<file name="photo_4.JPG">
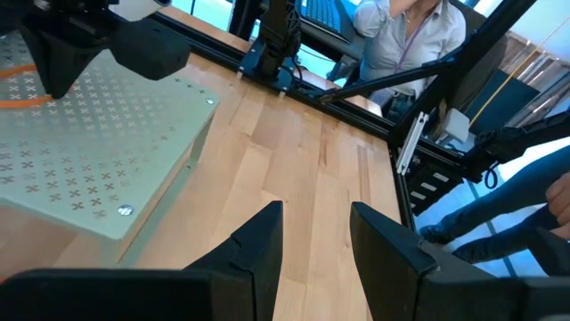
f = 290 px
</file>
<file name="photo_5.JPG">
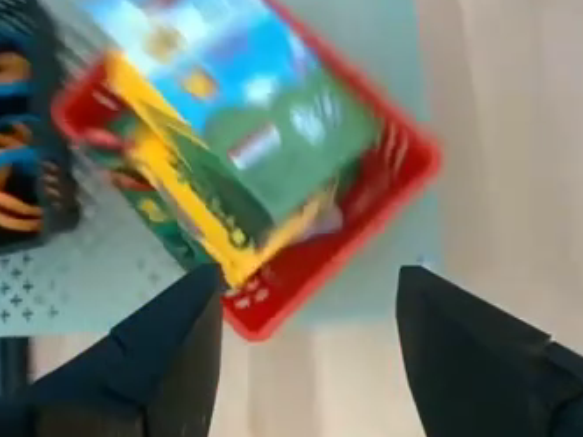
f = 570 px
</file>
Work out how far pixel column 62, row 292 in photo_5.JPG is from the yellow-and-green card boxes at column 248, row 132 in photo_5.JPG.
17 centimeters.
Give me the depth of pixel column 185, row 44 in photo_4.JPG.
25 centimeters.
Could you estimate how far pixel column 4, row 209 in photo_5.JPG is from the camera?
30 centimeters.
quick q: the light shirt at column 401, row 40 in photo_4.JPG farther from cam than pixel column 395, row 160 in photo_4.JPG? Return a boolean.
True
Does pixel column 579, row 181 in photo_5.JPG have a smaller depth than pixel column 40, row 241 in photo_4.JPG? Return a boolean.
False
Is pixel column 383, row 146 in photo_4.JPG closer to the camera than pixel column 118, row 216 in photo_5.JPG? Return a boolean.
False
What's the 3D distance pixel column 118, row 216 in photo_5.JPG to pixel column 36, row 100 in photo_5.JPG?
8 centimeters.
